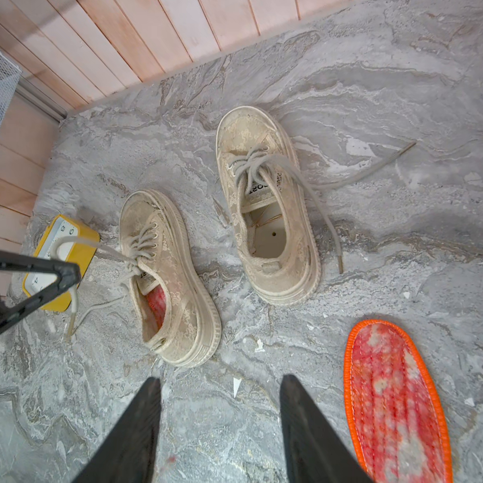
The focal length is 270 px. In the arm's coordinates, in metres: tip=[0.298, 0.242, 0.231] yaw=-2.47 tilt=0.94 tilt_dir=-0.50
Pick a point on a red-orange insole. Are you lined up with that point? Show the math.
Red-orange insole: at (395, 413)
Where the gripper would land if lowered vertically: (326, 367)
Gap right in the picture ≈ 0.054 m
Gap up in the picture ≈ -0.033 m
Picture right, in the arm's axes = (cos(yaw), sin(yaw)) = (cos(-2.47), sin(-2.47)) = (-0.783, -0.622)
Picture up, in the arm's axes = (-sin(yaw), cos(yaw)) = (0.622, -0.783)
Move = gap right × picture right + gap up × picture up = 0.054 × (-0.783, -0.622) + (-0.033) × (0.622, -0.783) = (-0.063, -0.008) m
New position = tip + move = (0.298, 0.242) + (-0.063, -0.008) = (0.235, 0.234) m
Length of the move = √((-0.063)² + (-0.008)²) = 0.064 m
Lined up (within 0.02 m)? 0.064 ≥ 0.02, so no
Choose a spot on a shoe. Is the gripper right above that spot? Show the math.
Shoe: at (177, 314)
Where the gripper would land if lowered vertically: (326, 367)
Gap right in the picture ≈ -0.139 m
Gap up in the picture ≈ 0.048 m
Picture right, in the arm's axes = (cos(yaw), sin(yaw)) = (cos(-2.47), sin(-2.47)) = (-0.783, -0.622)
Picture up, in the arm's axes = (-sin(yaw), cos(yaw)) = (0.622, -0.783)
Move = gap right × picture right + gap up × picture up = -0.139 × (-0.783, -0.622) + 0.048 × (0.622, -0.783) = (0.139, 0.049) m
New position = tip + move = (0.298, 0.242) + (0.139, 0.049) = (0.437, 0.291) m
Length of the move = √(0.139² + 0.049²) = 0.147 m
Lined up (within 0.02 m)? 0.147 ≥ 0.02, so no
